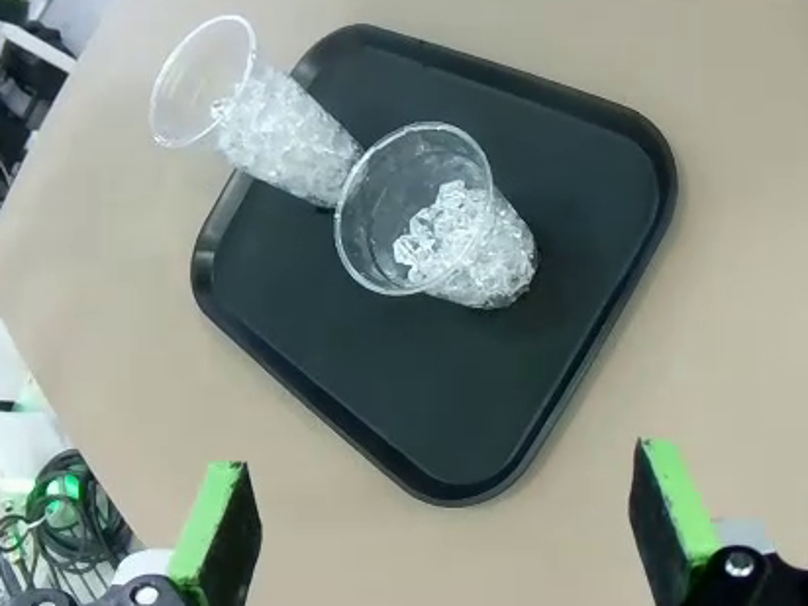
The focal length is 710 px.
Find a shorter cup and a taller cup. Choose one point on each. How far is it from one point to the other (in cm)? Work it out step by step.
Shorter cup: pixel (450, 238), depth ~ 37.3 cm
Taller cup: pixel (244, 118), depth ~ 42.2 cm
Gap in the image plane ~ 13.9 cm
Depth gap = 42.2 - 37.3 = 4.9 cm
Straight-line distance = sqrt(gap in the image plane**2 + depth gap**2) = sqrt(13.9**2 + 4.9**2) = 14.7 cm
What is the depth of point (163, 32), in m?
0.845
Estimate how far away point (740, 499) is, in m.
0.310
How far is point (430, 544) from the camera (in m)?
0.409
